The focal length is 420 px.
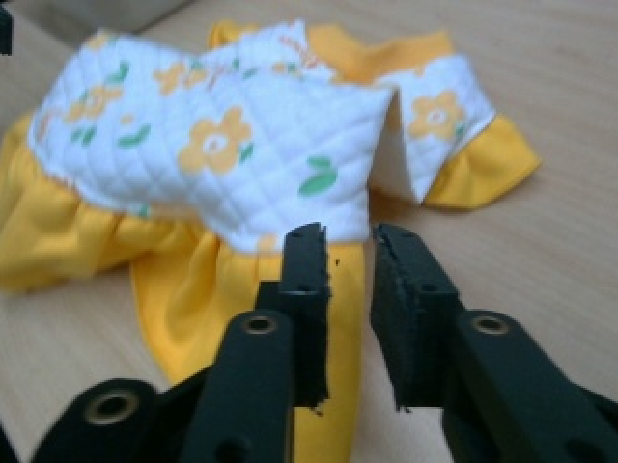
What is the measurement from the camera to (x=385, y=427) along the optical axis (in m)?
0.154

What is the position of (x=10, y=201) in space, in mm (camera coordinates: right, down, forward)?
(-148, -15, 207)

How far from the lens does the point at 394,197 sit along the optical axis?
0.215m

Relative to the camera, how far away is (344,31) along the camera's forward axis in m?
0.314

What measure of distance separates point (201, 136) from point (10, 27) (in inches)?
5.88

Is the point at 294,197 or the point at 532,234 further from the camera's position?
the point at 532,234

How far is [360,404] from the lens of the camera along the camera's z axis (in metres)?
0.160

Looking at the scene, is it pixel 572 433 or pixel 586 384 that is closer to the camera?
pixel 572 433

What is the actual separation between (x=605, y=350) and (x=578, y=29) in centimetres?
22.2

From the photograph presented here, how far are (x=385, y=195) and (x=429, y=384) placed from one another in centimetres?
15.0

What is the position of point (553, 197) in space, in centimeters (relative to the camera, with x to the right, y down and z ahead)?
(11.7, -1.6, 20.0)

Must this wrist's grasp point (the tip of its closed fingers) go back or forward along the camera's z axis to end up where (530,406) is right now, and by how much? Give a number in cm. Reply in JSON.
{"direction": "back", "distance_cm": 6.2}

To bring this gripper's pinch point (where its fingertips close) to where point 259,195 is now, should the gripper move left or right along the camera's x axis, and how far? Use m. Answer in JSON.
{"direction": "left", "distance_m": 0.028}

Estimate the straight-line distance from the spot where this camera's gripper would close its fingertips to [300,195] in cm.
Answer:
4.9

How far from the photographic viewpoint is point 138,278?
0.205 meters

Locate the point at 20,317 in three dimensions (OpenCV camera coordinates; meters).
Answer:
(-0.145, 0.043, 0.211)

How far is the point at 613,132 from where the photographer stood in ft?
0.711

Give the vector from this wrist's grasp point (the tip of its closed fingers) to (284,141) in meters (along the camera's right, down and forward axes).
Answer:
(-0.019, -0.041, 0.049)

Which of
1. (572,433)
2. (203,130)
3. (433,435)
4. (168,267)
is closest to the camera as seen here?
(572,433)

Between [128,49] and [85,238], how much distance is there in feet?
0.347

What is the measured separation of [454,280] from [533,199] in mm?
61

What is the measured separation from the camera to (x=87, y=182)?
0.186 m

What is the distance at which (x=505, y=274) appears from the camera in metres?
0.181

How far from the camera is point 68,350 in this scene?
0.641ft

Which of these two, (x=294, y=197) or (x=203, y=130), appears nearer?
(x=294, y=197)

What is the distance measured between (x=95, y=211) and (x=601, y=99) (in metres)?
0.271

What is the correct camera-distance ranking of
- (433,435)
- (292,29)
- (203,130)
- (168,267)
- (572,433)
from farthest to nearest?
1. (292,29)
2. (168,267)
3. (203,130)
4. (433,435)
5. (572,433)
